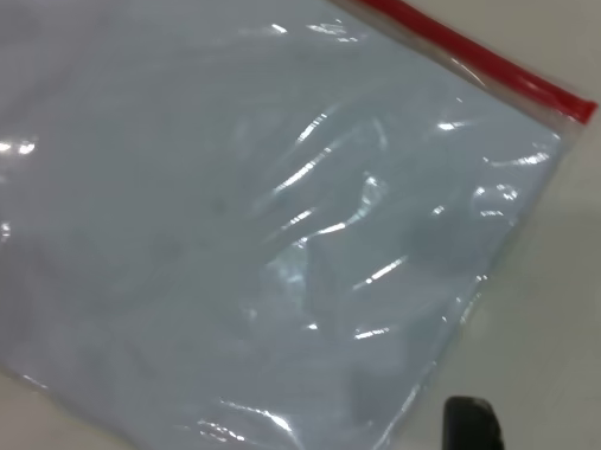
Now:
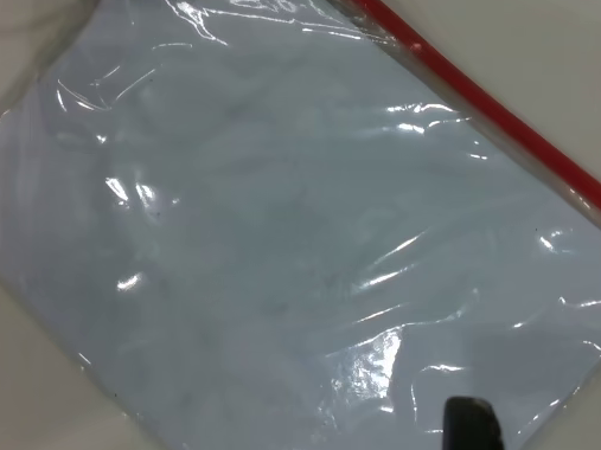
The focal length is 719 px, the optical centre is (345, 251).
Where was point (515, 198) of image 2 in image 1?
[398, 78]
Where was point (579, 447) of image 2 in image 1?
[507, 318]
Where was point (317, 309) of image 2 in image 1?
[215, 238]
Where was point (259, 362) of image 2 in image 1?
[165, 307]
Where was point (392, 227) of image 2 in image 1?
[277, 135]
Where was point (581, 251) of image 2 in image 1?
[475, 121]
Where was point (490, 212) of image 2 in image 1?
[375, 98]
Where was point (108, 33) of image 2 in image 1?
out of view
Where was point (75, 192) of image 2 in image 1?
out of view
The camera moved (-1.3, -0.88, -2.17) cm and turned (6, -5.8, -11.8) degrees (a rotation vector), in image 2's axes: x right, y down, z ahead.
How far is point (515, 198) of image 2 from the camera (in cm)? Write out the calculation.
Same point in image 1: (398, 78)
Lens distortion: small
With the camera's turn undone = (398, 78) rotated by (-6, 5.8, 11.8) degrees = (497, 175)
Shift in y = 175 - 198 = -23 px
Pixels from centre = 175 - 251 = -76 px
Depth = (focal length * move down - pixels from centre * move ahead) / shift = (719 * (-0.88) - (-76) * (-2.17)) / (-23) = (-632.72 - 164.92) / (-23) = -797.64 / (-23) = 34.7 cm
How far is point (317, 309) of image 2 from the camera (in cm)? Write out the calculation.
Same point in image 1: (215, 238)
Lens distortion: small
With the camera's turn undone = (215, 238) rotated by (-6, 5.8, 11.8) degrees = (286, 294)
Shift in x = 286 - 317 = -31 px
Pixels from centre = 286 - 345 = -59 px
Depth = (focal length * move right - pixels from centre * move ahead) / shift = (719 * (-1.3) - (-59) * (-2.17)) / (-31) = (-934.7 - 128.03) / (-31) = -1062.73 / (-31) = 34.3 cm
